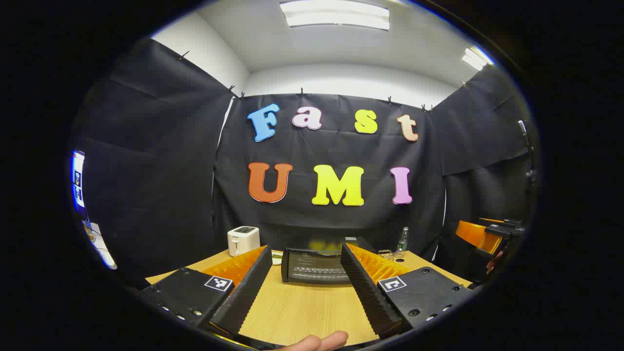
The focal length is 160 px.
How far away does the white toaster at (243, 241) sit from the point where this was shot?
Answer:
Roughly 60.4 centimeters from the viewpoint.
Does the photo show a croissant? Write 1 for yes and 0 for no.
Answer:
0
